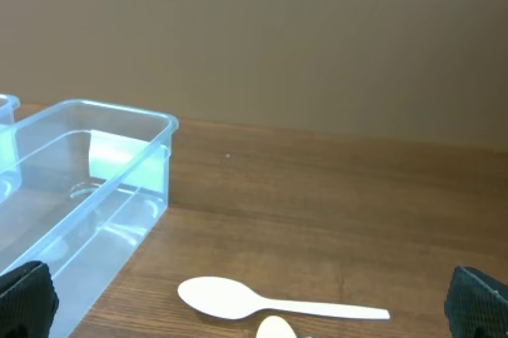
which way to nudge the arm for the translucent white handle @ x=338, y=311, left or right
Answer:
right
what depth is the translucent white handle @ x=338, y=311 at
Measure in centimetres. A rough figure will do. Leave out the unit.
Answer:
32
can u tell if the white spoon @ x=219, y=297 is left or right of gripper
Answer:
left
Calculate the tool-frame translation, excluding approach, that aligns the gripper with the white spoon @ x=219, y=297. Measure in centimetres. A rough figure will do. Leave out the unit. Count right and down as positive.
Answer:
[-2, 17]
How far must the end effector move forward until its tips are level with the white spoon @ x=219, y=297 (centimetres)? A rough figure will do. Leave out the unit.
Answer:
16
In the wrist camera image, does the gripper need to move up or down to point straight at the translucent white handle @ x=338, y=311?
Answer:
down
